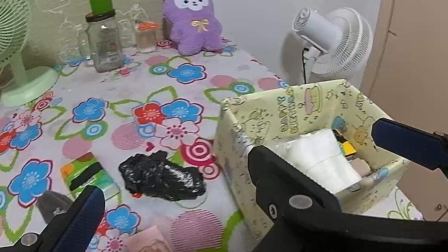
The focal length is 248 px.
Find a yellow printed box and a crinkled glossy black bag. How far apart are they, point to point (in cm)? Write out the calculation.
Yellow printed box: pixel (281, 116), depth: about 29.8 cm
Crinkled glossy black bag: pixel (162, 178), depth: about 27.6 cm
Gap in the image plane: about 16.1 cm
Depth gap = 29.8 - 27.6 = 2.2 cm
Straight-line distance = sqrt(gap in the image plane^2 + depth gap^2) = sqrt(16.1^2 + 2.2^2) = 16.2 cm
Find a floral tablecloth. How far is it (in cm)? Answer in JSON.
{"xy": [100, 120], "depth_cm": 40.9}
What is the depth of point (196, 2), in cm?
58.8
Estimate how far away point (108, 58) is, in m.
0.539
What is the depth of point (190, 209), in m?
0.272
